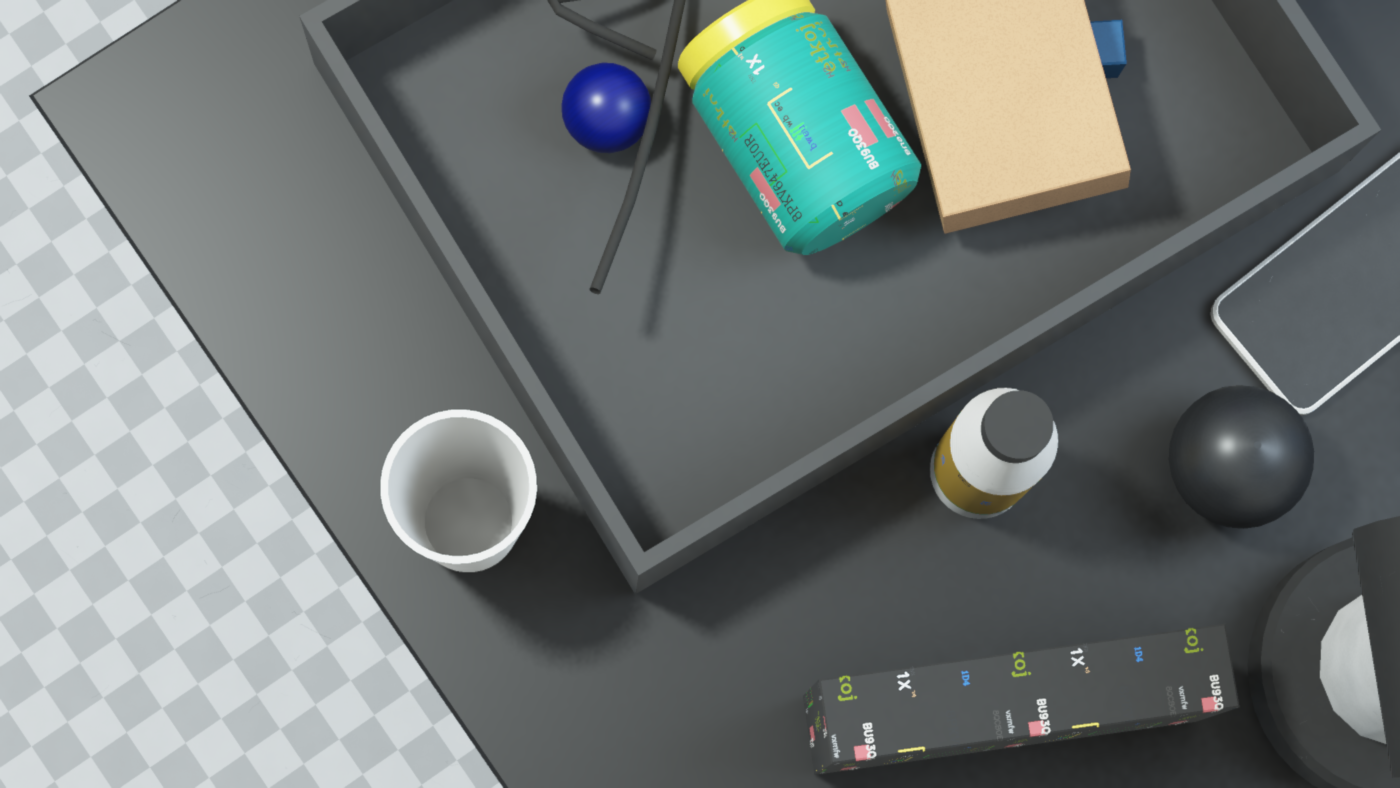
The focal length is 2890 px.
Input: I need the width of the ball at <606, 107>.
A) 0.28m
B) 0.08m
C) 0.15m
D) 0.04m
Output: D
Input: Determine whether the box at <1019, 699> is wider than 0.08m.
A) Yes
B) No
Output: B
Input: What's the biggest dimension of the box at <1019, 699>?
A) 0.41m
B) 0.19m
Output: B
